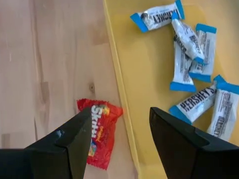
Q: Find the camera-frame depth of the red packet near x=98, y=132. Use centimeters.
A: Approx. 20.6 centimeters
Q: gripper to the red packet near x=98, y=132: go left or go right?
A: Left
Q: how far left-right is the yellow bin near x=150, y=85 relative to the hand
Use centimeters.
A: Right 4.9 centimeters
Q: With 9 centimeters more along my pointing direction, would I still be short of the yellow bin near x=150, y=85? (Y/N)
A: Y
